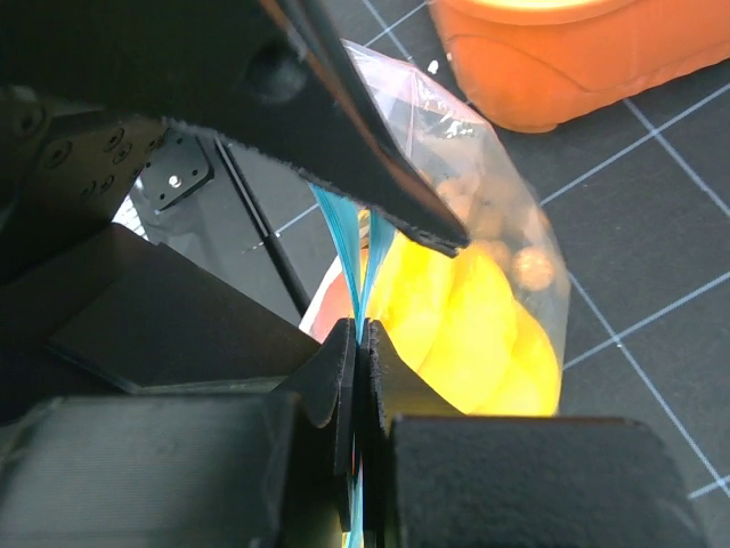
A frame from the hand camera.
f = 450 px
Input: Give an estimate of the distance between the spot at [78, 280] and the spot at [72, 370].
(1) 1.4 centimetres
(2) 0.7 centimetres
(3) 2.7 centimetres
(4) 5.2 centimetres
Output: (3)
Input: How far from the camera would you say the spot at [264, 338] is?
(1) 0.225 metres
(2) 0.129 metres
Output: (2)
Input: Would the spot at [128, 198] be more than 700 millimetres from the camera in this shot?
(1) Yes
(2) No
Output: (2)
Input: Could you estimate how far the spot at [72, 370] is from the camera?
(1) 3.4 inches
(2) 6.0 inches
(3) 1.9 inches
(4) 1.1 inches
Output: (1)
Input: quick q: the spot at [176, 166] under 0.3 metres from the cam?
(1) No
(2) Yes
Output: (1)
